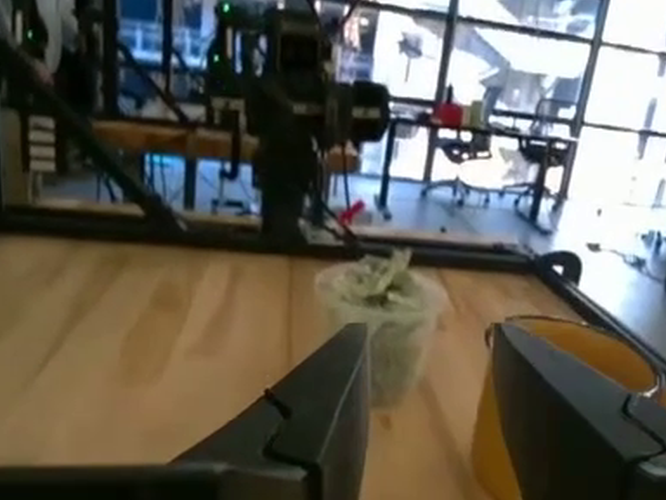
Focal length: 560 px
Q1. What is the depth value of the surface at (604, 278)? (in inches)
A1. The distance from the camera to the surface at (604, 278) is 135.3 in.

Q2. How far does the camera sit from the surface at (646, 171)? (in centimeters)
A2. The depth of the surface at (646, 171) is 447.3 cm.

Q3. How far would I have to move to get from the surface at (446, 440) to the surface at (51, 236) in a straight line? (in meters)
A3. Taking depth into account, the surface at (446, 440) and the surface at (51, 236) are 0.569 m apart.

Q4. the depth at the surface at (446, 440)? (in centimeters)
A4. From the lens, the surface at (446, 440) is about 40.5 cm away.

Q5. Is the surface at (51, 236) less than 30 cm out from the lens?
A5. No.

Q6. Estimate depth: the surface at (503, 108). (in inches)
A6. The surface at (503, 108) appears at a camera distance of 174.9 in.

